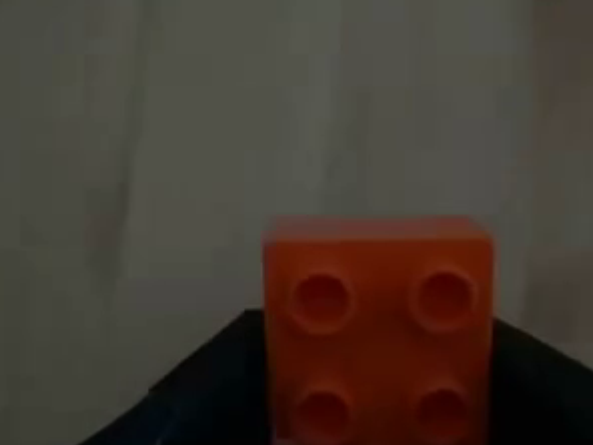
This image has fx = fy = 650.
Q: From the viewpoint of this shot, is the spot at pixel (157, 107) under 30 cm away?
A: yep
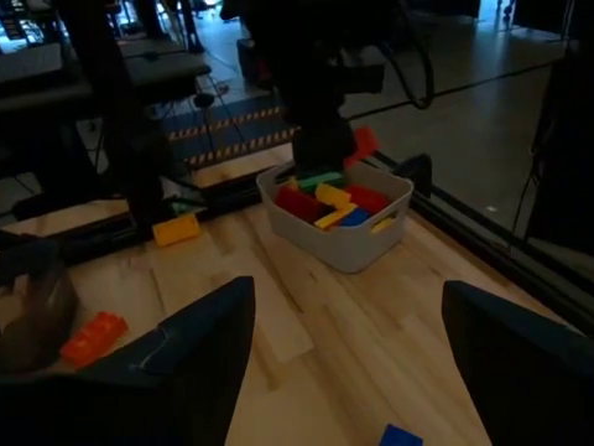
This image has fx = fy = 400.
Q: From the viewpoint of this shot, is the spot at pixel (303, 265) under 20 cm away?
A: nope
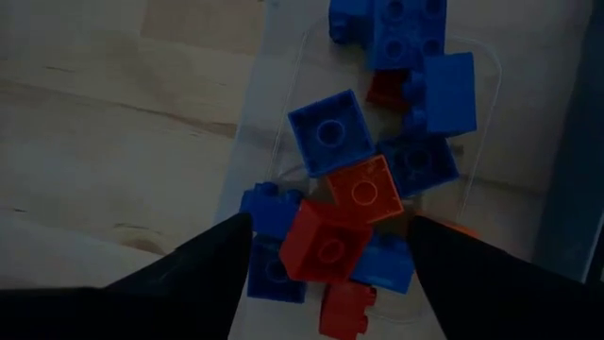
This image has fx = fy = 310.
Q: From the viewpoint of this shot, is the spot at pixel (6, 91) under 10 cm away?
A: nope
